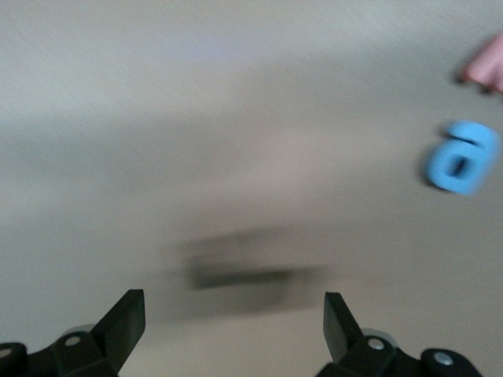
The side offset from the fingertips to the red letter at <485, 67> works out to one hundred fifteen millimetres right.
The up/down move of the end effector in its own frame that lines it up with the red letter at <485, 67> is one hundred twenty millimetres up.
